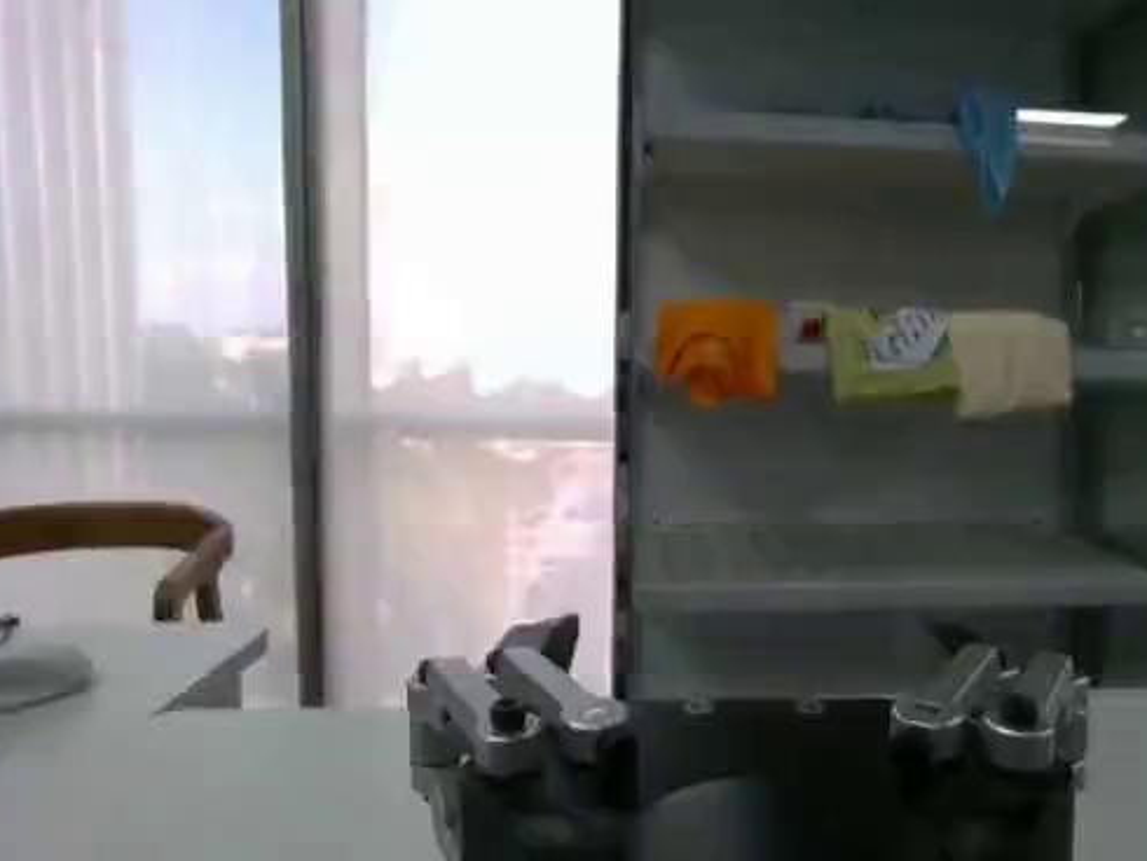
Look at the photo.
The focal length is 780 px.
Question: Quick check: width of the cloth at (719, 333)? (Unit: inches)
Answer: 7.0 inches

